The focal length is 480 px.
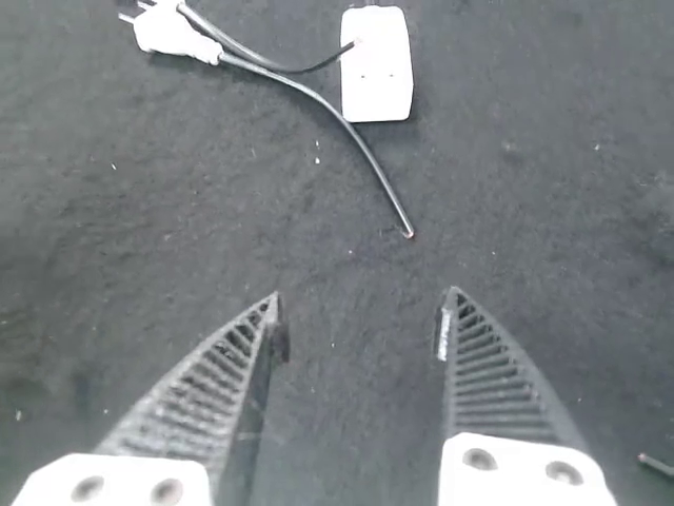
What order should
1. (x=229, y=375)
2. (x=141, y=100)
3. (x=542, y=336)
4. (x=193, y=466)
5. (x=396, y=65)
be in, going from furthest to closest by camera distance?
(x=141, y=100) > (x=396, y=65) > (x=542, y=336) > (x=229, y=375) > (x=193, y=466)

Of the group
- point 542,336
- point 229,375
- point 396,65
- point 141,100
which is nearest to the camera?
point 229,375

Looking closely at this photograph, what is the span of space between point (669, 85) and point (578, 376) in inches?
5.59

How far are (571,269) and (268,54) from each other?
6.53 inches

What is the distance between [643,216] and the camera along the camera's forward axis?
0.20 metres

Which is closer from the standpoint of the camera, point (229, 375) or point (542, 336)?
point (229, 375)

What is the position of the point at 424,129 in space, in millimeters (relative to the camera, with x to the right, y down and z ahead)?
(42, -52, 213)

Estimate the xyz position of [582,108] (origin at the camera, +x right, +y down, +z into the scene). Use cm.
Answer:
(11.2, -6.2, 21.4)

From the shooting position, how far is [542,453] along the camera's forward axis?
0.08 meters

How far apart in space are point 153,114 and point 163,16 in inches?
1.93

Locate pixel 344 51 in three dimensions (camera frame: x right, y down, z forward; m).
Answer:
(0.006, -0.084, 0.206)

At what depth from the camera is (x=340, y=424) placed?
0.17m

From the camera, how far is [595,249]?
19.1 cm

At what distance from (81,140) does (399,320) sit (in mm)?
162

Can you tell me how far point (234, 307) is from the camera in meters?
0.19

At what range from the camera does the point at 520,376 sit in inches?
3.79

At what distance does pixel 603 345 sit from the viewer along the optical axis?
17.8cm

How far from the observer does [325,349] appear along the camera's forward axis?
0.18 meters

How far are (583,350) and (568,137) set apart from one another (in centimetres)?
9.2

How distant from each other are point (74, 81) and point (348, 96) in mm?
132

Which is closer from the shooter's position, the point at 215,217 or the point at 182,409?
the point at 182,409

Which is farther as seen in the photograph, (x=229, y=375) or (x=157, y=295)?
(x=157, y=295)

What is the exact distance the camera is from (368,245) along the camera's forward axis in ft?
0.64
